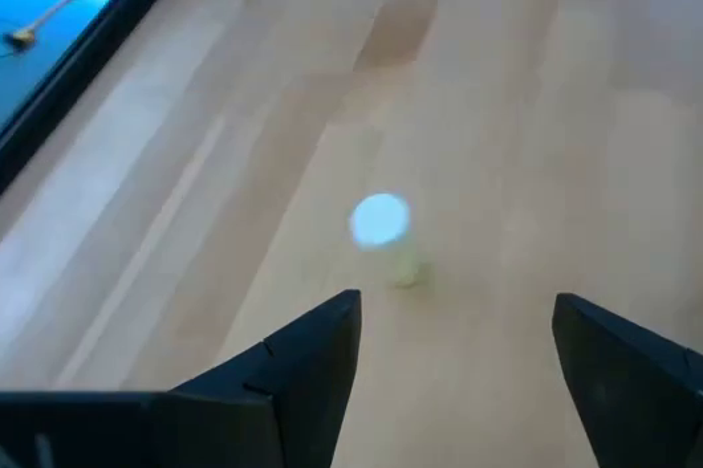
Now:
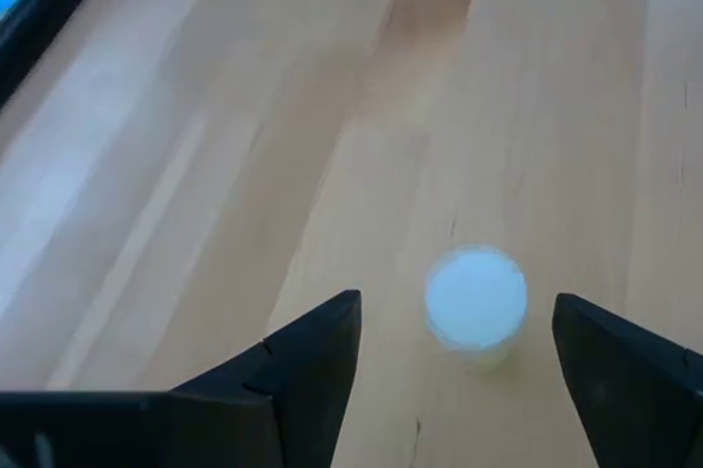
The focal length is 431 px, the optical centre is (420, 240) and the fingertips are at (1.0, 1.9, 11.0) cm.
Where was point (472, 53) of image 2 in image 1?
[421, 77]
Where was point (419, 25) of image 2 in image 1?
[385, 55]
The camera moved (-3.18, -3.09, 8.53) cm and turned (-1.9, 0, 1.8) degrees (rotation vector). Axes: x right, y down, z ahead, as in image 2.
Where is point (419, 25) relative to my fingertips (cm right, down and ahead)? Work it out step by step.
Same point in image 1: (385, 55)
Lens distortion: small
Corrected for the turn = (385, 55) rotated by (1.9, 0, -1.8) degrees = (378, 39)
Parallax in x = 378 - 419 = -41 px
Pixels from centre = 378 - 420 = -42 px
Depth = (focal length · move right - pixels from centre · move ahead) / parallax = (431 · (-3.18) - (-42) · 8.53) / (-41) = (-1370.58 - (-358.26)) / (-41) = -1012.32 / (-41) = 24.7 cm
Right of the camera = (x - centre x) · depth / focal length = (419 - 420) · 24.7 / 431 = -0.1 cm
Down from the camera = (y - centre y) · depth / focal length = (25 - 240) · 24.7 / 431 = -12.3 cm
Offset = (right, down, depth) - fingertips = (-0.1, -12.3, 24.7) - (1.0, 1.9, 11.0) = (-1.1, -14.2, 13.7) cm
Would the fingertips close on that exact spot? no
